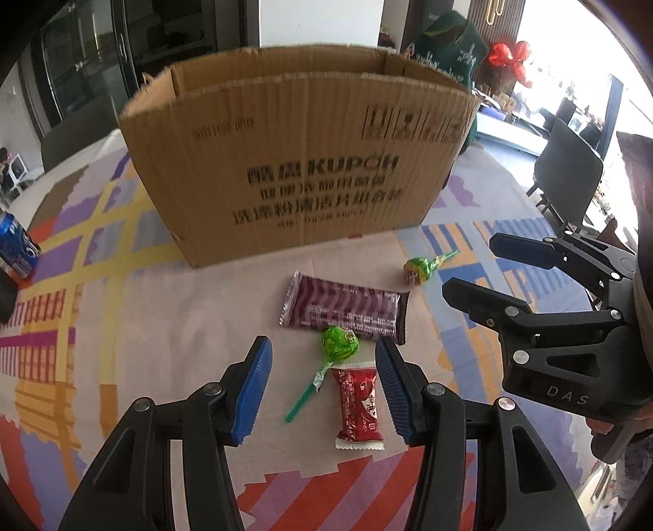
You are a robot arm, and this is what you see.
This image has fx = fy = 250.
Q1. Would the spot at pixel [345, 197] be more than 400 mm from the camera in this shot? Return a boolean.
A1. false

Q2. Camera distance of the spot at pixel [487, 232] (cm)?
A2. 25.3 cm

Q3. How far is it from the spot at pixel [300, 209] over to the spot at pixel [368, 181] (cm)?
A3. 5.3 cm

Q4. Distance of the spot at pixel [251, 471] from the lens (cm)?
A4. 12.8 cm

